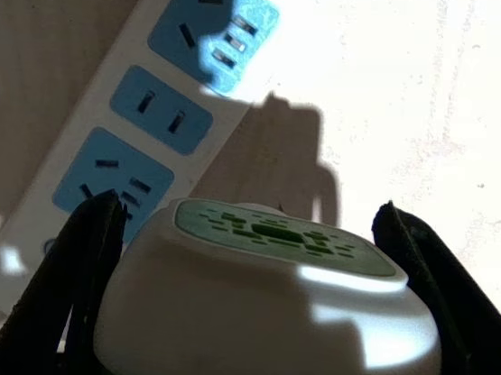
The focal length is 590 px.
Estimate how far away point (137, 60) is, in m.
0.207
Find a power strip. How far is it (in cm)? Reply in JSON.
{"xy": [195, 55], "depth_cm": 20.6}
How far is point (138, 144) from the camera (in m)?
0.216
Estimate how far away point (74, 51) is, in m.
0.228
